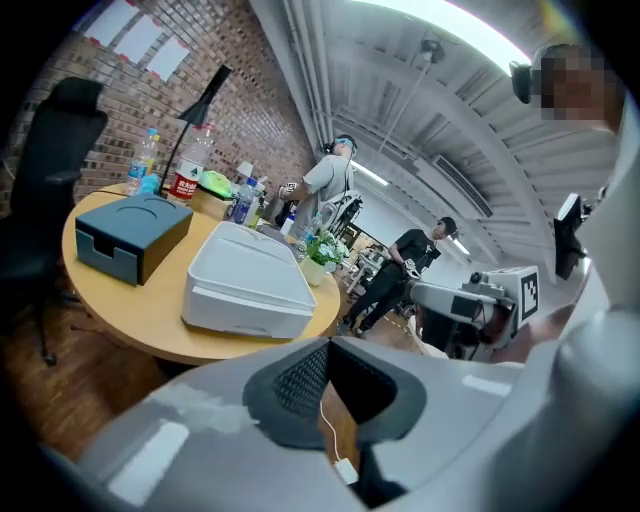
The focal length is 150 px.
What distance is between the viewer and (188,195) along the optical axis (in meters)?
0.397

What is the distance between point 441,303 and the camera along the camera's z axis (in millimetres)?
128

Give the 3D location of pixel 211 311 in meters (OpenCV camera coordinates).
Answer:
(-0.140, 0.068, 0.159)

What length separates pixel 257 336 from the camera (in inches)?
8.46

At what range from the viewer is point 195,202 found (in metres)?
0.468

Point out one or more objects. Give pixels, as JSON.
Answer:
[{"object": "notch", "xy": [101, 246]}, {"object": "flat white lidded box", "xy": [250, 280]}]

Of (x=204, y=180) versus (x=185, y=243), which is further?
(x=204, y=180)

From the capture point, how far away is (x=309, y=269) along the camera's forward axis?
0.497 metres

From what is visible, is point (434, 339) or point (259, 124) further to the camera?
point (259, 124)

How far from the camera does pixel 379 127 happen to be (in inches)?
78.73

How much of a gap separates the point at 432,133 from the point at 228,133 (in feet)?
8.896

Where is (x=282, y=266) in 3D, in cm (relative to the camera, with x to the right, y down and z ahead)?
(-8.5, 1.9, 31.2)

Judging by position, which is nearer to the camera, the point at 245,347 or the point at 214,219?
the point at 245,347

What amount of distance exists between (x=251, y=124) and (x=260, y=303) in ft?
7.660

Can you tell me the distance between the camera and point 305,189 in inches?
36.64

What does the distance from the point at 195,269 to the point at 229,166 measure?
2.217m

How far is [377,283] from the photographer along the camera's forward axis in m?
1.445

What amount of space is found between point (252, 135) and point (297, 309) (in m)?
2.403
